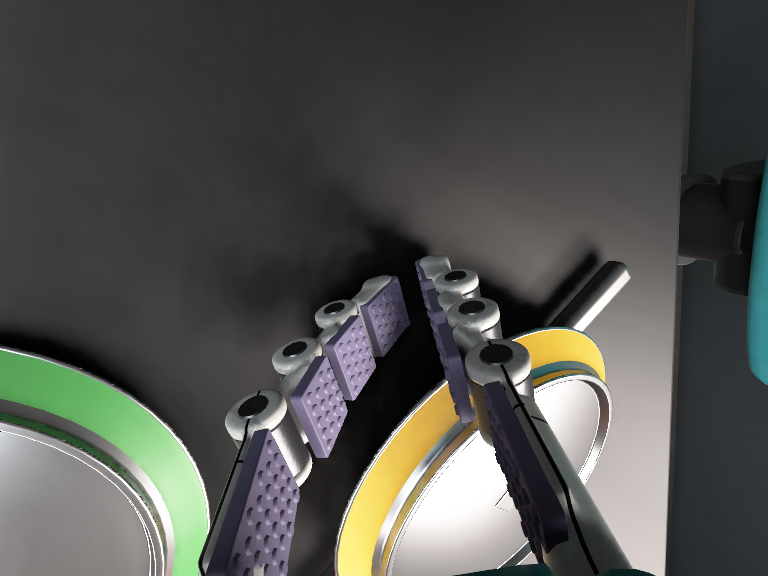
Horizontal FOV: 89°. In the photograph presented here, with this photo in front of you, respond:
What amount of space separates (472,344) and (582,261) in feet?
0.420

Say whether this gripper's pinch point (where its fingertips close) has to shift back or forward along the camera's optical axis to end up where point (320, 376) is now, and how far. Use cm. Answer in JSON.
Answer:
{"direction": "back", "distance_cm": 4.3}

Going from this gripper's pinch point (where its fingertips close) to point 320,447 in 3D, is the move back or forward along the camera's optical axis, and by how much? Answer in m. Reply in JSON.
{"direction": "back", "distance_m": 0.045}

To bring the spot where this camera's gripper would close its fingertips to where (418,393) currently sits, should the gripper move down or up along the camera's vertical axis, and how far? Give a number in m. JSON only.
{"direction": "down", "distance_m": 0.039}

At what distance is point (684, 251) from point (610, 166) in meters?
0.422

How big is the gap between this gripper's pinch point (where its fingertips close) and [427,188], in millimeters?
53

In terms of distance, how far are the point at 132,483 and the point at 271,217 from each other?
95 millimetres

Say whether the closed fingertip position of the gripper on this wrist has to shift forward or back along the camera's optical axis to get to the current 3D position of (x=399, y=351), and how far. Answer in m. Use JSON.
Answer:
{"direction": "forward", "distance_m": 0.021}

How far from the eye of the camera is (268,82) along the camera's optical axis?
0.127 metres

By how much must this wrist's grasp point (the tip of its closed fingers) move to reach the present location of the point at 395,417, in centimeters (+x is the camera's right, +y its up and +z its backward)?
(0.4, -5.0, -2.9)

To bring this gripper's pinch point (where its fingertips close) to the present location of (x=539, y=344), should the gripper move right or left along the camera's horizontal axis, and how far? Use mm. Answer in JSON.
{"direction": "right", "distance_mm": 58}

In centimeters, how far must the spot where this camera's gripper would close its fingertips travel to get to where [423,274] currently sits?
2.0

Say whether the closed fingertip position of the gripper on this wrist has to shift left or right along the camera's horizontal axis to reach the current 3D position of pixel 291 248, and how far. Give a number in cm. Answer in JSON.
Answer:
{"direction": "left", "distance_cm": 3.5}

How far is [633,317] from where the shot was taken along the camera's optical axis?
8.79 inches

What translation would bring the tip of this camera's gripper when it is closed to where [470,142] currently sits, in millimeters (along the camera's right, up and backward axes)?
(34, 69, -9)

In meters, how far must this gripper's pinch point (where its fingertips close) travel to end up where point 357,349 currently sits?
0.026

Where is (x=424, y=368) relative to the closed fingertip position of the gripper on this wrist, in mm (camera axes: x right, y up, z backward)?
(17, -27, -28)

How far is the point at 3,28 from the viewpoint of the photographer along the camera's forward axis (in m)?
0.101

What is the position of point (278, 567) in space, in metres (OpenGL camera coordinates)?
(-0.021, -0.056, -0.078)

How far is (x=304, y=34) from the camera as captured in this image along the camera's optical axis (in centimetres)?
12.7
